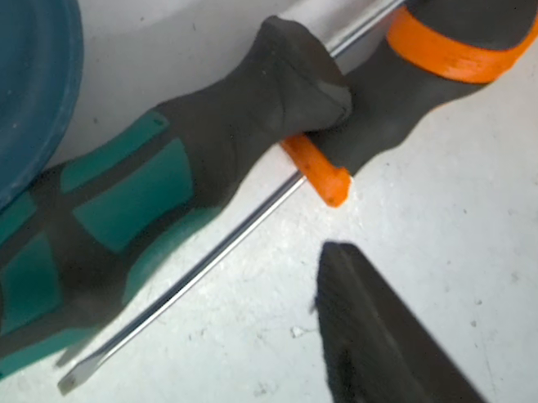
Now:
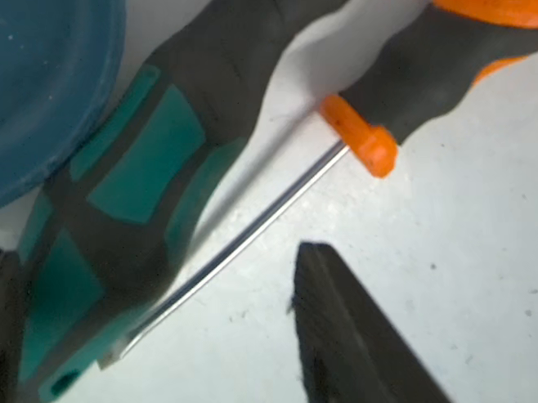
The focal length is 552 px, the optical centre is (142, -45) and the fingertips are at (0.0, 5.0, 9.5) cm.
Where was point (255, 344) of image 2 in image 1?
[214, 361]
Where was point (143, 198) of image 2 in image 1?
[123, 228]
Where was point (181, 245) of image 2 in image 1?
[139, 281]
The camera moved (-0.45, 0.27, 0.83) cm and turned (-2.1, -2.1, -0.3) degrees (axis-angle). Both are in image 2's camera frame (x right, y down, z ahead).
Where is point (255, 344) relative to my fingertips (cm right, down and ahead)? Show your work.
In image 1: (214, 361)
Lens distortion: small
With the camera's turn undone = (214, 361) rotated by (2.1, 2.1, 0.3) degrees = (231, 333)
Disparity in x = 231 - 255 = -24 px
Pixels from centre = 231 - 142 = 89 px
Depth = (focal length * move right - pixels from centre * move ahead) / disparity = (552 * (-0.45) - 89 * 0.83) / (-24) = (-248.4 - 73.87) / (-24) = -322.27 / (-24) = 13.4 cm
Right of the camera ~ 2.7 cm
Down from the camera ~ 8.9 cm
Offset = (right, down, depth) - fingertips = (2.7, 8.9, 13.4) - (0.0, 5.0, 9.5) = (2.7, 3.9, 3.9) cm
Would the fingertips close on that exact spot? no
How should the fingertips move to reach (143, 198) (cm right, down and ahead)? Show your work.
In image 1: (123, 228)
Lens distortion: small
With the camera's turn undone = (123, 228) rotated by (2.1, 2.1, 0.3) degrees = (142, 203)
Disparity in y = 203 - 198 = 5 px, too small to triangulate
Estimated depth ~ 9.4 cm
Right of the camera ~ 0.0 cm
Down from the camera ~ 3.9 cm
Offset = (right, down, depth) - fingertips = (0.0, 3.9, 9.4) - (0.0, 5.0, 9.5) = (0.0, -1.1, -0.1) cm
Would the fingertips close on that exact spot? maybe
